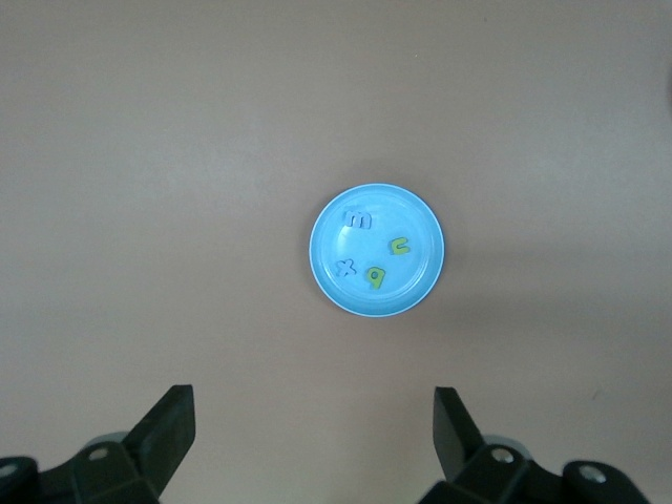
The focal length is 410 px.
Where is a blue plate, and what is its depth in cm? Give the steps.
Position in the image: (377, 251)
Opposite edges: (309, 250), (444, 250)
Span in the image = 444 - 309 = 135 px
Real span: about 20.1 cm
Depth = focal length * real span / span in the image = 410 * 20.1 / 135 = 61.0 cm
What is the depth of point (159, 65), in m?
0.60
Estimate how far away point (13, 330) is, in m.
0.66
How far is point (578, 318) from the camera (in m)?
0.63
